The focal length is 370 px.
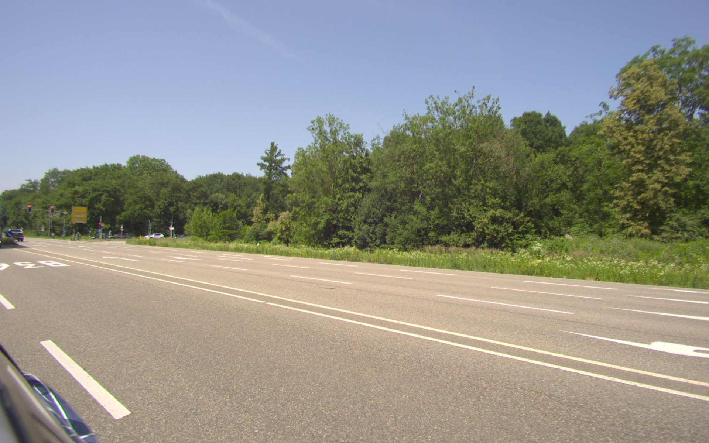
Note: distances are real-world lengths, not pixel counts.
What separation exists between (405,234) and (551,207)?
14243mm

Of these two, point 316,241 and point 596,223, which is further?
point 316,241

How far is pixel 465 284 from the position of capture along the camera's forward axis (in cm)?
1289

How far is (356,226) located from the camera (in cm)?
3953

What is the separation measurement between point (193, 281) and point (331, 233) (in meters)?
31.0

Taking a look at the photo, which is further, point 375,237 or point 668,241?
point 375,237

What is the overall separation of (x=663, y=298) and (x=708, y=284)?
18.3 ft

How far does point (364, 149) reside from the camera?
42.4 m

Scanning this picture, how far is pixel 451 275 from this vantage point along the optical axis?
58.1ft

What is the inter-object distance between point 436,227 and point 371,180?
38.0ft

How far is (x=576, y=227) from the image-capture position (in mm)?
31951

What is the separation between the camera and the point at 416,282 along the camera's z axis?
13.4 metres

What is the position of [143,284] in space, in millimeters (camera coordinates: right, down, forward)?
(-5767, 1744, 10360)

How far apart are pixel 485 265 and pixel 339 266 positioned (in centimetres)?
812

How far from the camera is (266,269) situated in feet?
57.4

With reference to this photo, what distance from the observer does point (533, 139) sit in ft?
197

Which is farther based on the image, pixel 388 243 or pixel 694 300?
pixel 388 243

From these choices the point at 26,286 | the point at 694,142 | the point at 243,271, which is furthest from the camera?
the point at 694,142

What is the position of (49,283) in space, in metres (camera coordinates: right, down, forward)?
(-8.46, 1.74, 10.39)

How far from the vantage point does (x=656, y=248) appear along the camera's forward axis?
898 inches

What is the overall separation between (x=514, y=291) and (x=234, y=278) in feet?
29.2

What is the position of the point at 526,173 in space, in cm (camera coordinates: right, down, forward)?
(1454, -374, 3020)

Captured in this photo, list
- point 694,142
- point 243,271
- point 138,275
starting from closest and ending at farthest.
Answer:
point 138,275
point 243,271
point 694,142
